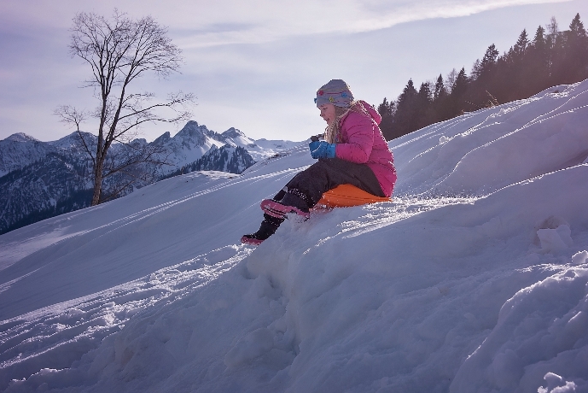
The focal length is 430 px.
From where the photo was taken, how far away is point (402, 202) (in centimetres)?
414

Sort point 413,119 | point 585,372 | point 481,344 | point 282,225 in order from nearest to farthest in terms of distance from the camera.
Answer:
1. point 585,372
2. point 481,344
3. point 282,225
4. point 413,119

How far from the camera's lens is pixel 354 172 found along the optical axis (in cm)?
421

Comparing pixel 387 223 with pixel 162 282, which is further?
pixel 162 282

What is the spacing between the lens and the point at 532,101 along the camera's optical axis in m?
7.76

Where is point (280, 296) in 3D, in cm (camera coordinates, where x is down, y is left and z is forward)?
(79, 10, 345)

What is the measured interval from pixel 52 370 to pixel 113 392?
2.82 feet

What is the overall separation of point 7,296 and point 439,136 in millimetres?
8341

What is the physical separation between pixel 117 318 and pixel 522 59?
40.2 metres

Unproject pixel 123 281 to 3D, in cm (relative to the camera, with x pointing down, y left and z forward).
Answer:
(121, 240, 643)

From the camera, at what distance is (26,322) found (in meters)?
5.40

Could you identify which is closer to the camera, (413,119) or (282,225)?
(282,225)

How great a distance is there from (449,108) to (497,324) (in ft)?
116

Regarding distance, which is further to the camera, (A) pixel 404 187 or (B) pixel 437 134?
(B) pixel 437 134

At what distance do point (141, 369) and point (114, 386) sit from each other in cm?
21

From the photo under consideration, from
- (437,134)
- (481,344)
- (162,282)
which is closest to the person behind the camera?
(481,344)

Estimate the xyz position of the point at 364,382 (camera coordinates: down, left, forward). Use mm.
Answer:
(878, -340, 2005)

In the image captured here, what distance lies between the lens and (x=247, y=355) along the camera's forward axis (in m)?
2.78

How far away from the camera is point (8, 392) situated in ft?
12.1

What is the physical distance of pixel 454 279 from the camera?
7.79ft

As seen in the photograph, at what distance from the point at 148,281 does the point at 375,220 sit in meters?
3.54

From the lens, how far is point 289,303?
3.05 meters

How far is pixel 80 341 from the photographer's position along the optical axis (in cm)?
413
